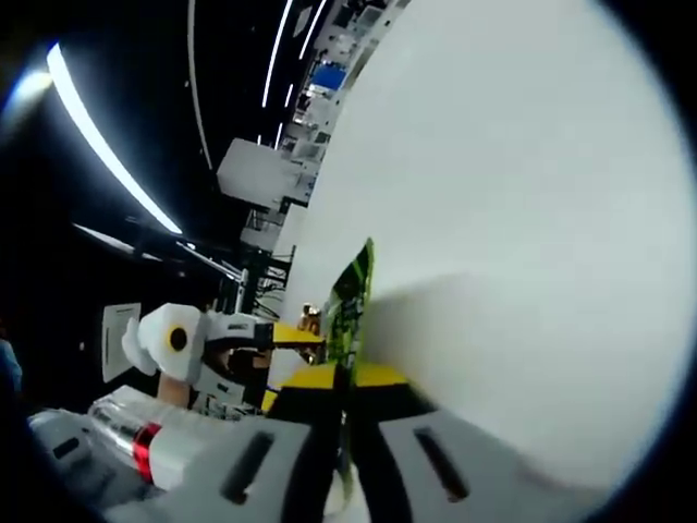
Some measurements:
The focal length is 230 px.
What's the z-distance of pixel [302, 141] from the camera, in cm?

315.0 cm

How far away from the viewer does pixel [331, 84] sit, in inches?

82.2 in

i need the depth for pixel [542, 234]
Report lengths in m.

0.050 m

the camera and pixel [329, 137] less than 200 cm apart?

No

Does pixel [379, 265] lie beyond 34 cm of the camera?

No

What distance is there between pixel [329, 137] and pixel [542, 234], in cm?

337.6 cm

